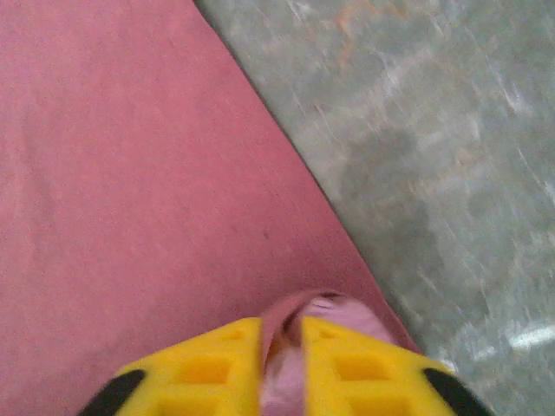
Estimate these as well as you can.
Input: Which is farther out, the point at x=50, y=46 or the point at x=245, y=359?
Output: The point at x=50, y=46.
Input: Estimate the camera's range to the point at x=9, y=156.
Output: About 22.3 cm.
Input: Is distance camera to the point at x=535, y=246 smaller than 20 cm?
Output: Yes.
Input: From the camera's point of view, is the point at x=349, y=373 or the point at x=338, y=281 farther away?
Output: The point at x=338, y=281.
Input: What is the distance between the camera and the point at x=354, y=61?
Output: About 15.5 cm.
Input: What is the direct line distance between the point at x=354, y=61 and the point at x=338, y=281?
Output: About 10.5 cm.
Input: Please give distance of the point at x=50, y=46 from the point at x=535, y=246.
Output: About 27.8 cm.
